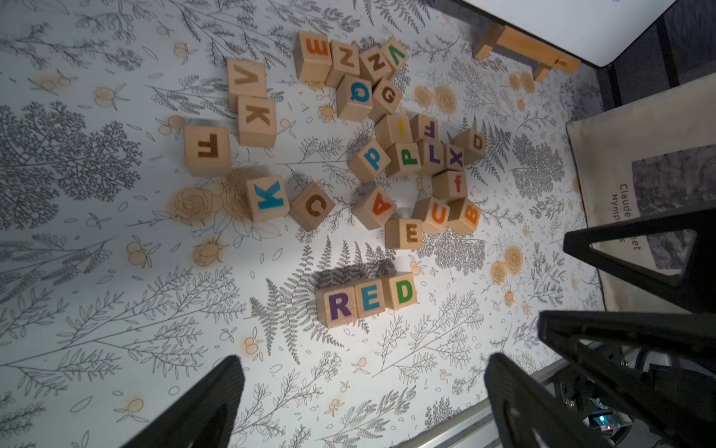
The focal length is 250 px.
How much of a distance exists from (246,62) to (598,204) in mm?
600

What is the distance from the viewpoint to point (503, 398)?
0.267 feet

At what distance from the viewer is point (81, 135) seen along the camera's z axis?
0.186m

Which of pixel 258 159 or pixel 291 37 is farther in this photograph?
pixel 291 37

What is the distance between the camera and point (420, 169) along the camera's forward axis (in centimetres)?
29.6

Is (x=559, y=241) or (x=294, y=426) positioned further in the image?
(x=559, y=241)

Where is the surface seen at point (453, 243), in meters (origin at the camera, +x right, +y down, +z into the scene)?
(0.120, 0.026, 0.329)

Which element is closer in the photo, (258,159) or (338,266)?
(258,159)

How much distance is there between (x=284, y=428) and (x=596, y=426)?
477 millimetres

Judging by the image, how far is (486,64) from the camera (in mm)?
409

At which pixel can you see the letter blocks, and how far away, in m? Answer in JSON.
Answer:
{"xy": [369, 298], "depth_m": 0.237}

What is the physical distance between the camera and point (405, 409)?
0.269 metres

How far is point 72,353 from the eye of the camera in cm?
17.0

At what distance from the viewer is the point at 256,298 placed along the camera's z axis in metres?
0.222

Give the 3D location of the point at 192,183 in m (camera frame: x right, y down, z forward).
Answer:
(-0.143, -0.031, 0.212)

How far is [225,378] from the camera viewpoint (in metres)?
0.087

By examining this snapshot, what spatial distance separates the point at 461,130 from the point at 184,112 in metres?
0.334

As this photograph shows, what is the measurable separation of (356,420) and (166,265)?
0.709 ft
